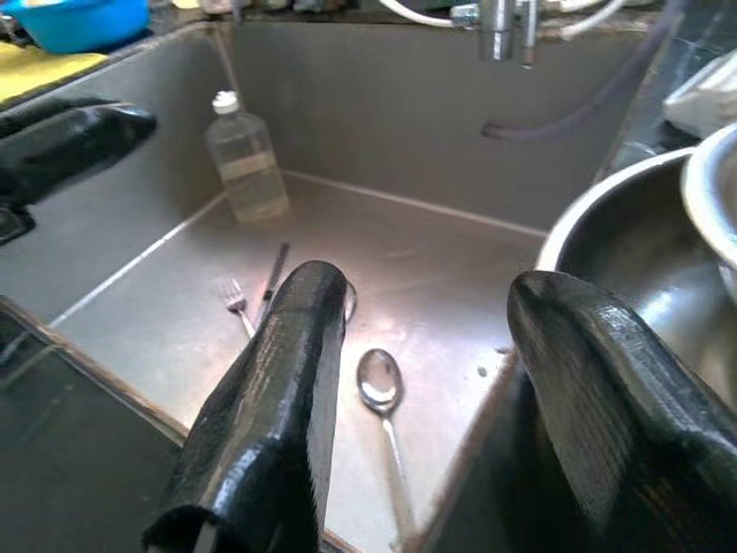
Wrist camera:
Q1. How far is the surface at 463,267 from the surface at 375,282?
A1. 0.096 m

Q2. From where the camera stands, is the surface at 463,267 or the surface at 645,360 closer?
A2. the surface at 645,360

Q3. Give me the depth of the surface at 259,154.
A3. 0.567 m

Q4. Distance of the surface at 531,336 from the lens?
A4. 0.088 m

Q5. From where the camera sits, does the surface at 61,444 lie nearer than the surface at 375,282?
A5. yes

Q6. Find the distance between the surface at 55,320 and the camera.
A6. 0.531 m

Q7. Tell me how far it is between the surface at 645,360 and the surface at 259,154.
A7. 0.553 m

